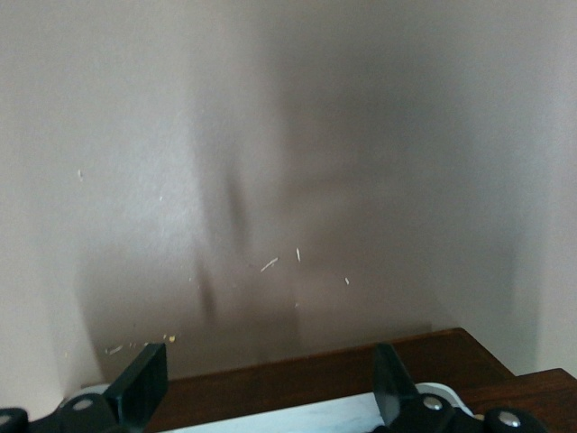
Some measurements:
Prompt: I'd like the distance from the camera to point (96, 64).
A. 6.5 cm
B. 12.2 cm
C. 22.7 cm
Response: C

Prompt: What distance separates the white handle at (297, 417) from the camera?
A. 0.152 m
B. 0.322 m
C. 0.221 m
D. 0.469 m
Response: C

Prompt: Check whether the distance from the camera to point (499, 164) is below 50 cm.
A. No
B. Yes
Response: B

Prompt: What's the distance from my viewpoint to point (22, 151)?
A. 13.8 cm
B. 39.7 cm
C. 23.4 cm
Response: C

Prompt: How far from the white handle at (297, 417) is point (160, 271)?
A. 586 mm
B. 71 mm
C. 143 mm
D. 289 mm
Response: C

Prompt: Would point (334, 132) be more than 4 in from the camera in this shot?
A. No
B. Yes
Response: B

